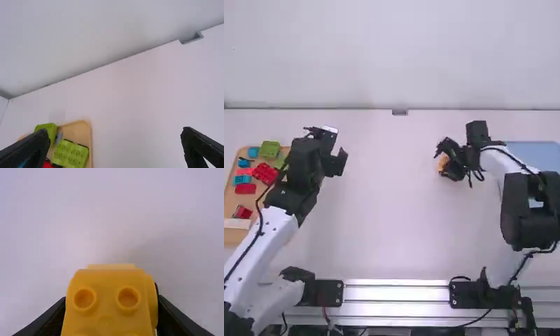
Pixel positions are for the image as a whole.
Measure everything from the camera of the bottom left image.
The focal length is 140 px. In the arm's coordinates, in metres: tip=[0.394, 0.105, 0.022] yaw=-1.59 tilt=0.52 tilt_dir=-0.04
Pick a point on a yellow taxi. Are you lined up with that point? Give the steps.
Yellow taxi: at (105, 324)
Spot straight below the gripper: (113, 303)
Gap right in the image ≈ -0.003 m
Gap up in the image ≈ 0.002 m
Image right, in the arm's axes = (cos(yaw), sin(yaw)) = (cos(-1.59), sin(-1.59)) = (-0.019, -1.000)
Image up, in the arm's axes = (-sin(yaw), cos(yaw)) = (1.000, -0.019)
Move = gap right × image right + gap up × image up = -0.003 × (-0.019, -1.000) + 0.002 × (1.000, -0.019) = (0.002, 0.003) m
New position = tip + move = (0.394, 0.105) + (0.002, 0.003) = (0.396, 0.108) m
Distance to move = √(0.002² + 0.003²) = 0.004 m
Lined up (within 0.02 m)? 0.004 < 0.02, so yes
